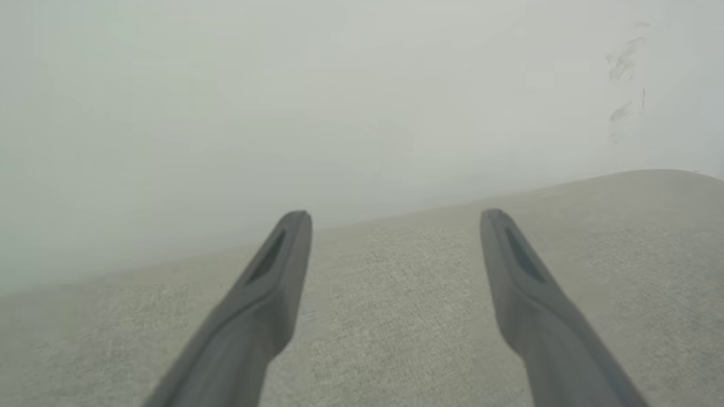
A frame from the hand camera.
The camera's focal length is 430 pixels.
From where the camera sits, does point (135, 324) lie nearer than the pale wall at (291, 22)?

yes

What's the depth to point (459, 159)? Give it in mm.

about 608 millimeters

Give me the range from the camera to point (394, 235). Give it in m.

about 0.362 meters

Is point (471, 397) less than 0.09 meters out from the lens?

no

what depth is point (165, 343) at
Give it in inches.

about 10.0 inches

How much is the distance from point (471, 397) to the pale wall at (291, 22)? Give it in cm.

about 39.9 centimeters

